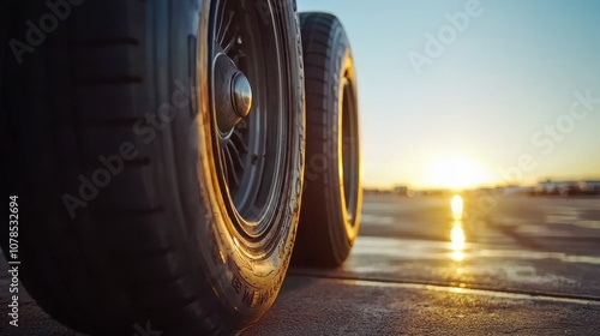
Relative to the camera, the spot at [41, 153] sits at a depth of 132 centimeters.
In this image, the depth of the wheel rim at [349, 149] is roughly 292 centimeters.
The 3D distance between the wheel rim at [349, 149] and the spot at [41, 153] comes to 169 centimeters.
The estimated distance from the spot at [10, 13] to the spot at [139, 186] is 34 centimeters.
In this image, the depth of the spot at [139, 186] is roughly 130 centimeters.
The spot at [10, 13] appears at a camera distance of 134 centimeters.
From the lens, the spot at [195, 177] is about 134 centimeters away.
